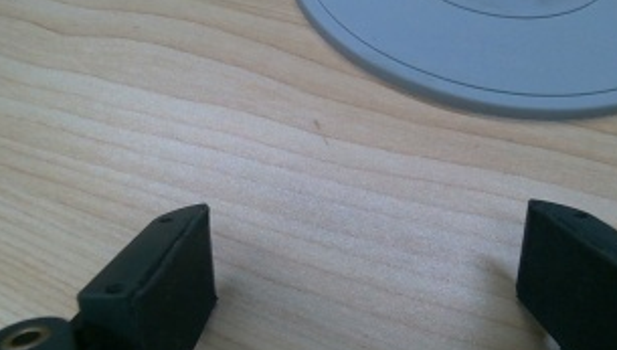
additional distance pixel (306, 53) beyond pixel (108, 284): 0.084m
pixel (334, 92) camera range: 0.137m
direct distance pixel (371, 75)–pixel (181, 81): 0.060m
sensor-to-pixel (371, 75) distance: 0.140m
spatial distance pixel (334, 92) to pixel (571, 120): 0.071m
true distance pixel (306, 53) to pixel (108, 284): 0.104m
